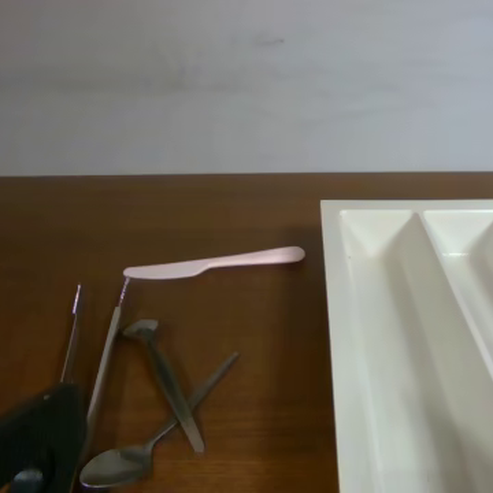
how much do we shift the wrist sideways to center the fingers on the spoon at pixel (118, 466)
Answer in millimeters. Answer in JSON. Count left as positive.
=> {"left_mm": 105}
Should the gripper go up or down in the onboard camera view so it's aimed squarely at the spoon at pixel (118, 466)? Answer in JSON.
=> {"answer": "down"}
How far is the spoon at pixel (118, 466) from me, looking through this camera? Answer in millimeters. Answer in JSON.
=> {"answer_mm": 259}
